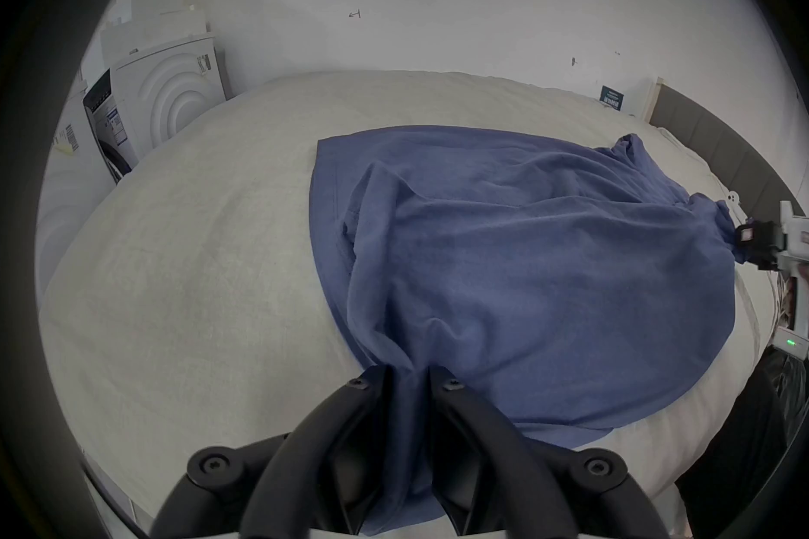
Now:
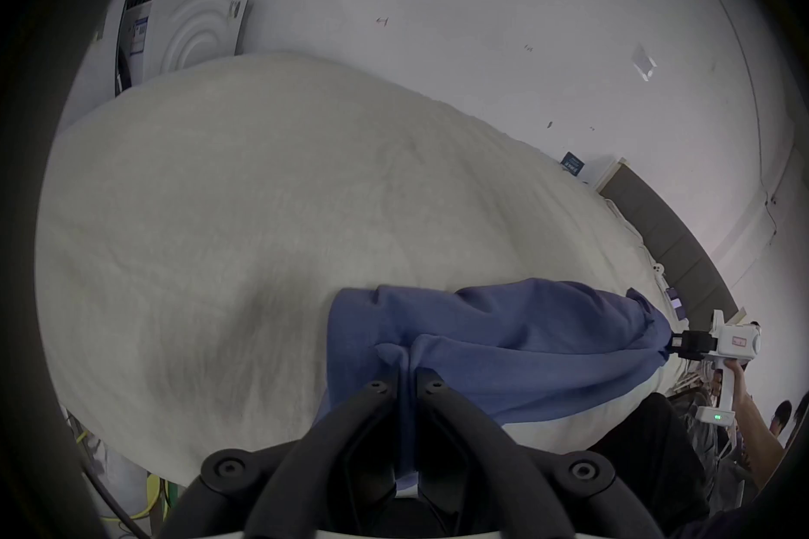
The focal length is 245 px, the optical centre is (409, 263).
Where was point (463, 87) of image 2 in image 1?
[467, 50]
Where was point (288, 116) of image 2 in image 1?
[259, 152]
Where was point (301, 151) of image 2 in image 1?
[267, 192]
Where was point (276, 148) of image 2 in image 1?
[239, 199]
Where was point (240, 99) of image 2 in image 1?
[215, 152]
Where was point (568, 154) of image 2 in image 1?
[604, 88]
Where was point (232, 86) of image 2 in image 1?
[210, 140]
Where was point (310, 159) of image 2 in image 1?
[275, 198]
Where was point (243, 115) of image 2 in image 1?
[213, 170]
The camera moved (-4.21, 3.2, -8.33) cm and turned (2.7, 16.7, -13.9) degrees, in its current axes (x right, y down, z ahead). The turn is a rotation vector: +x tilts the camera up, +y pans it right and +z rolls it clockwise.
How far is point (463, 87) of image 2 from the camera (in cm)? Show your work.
Same point in image 1: (467, 50)
Lens distortion: too large to triangulate
Depth by eye: about 94.0 cm
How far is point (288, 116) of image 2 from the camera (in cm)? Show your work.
Same point in image 1: (259, 152)
Lens distortion: too large to triangulate
Depth by eye: about 28.0 cm
